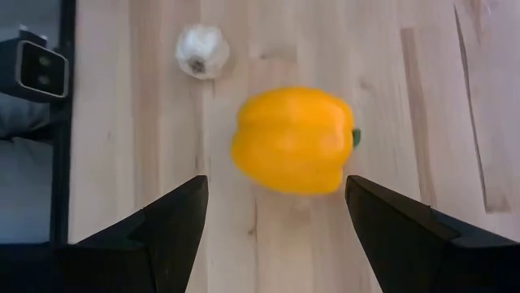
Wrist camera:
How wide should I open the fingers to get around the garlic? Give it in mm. 42 mm
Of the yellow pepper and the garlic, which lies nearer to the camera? the yellow pepper
